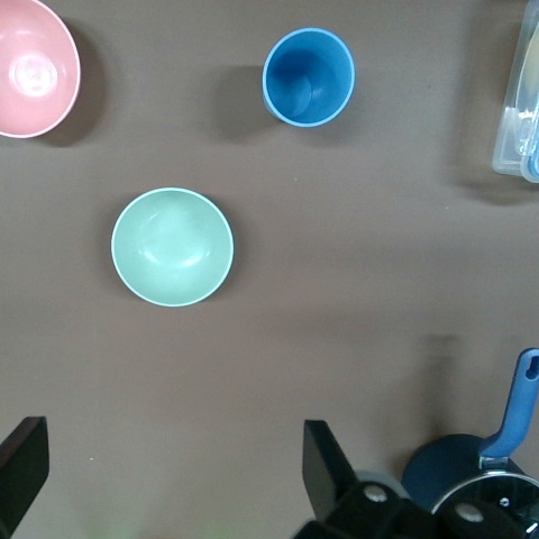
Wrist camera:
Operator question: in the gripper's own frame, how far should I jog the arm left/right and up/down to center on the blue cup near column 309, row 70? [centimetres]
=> 12.2 centimetres to the right; 23.9 centimetres up
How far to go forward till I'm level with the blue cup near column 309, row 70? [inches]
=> 13.0 inches
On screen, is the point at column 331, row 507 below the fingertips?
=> yes
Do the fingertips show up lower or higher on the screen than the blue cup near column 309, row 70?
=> lower
